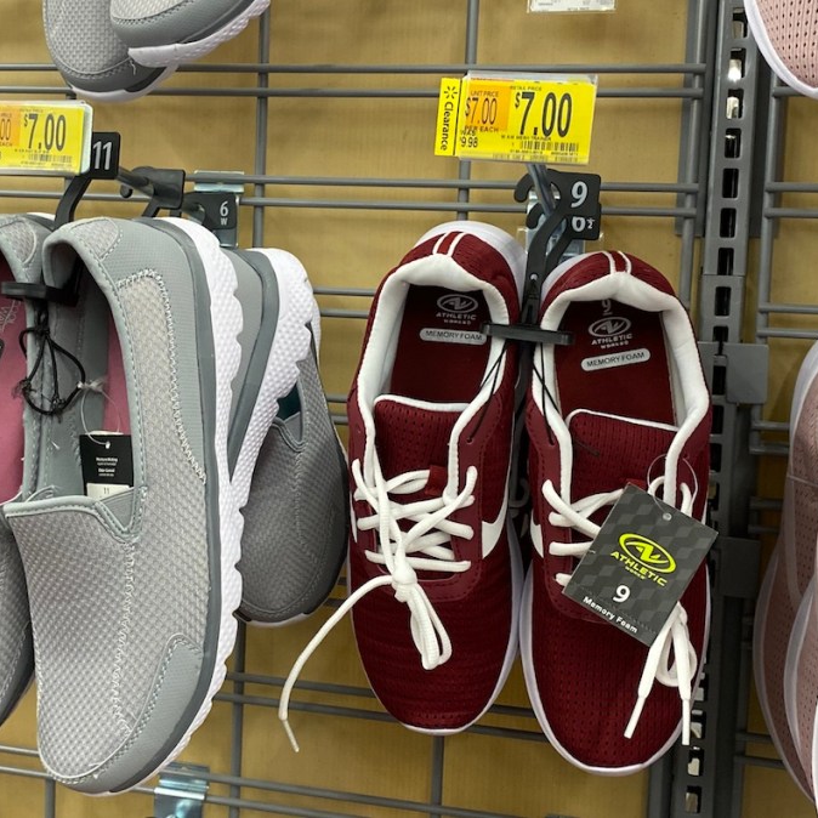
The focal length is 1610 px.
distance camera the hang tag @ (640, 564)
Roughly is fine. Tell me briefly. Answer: Somewhere near 30 inches.
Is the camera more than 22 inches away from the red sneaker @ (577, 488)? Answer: Yes.
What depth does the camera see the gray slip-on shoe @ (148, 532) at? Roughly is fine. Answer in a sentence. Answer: It's about 30 inches away.
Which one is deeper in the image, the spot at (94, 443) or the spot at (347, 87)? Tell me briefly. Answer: The spot at (347, 87), by depth.
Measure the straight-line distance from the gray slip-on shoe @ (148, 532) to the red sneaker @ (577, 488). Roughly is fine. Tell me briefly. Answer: About 8 inches apart.
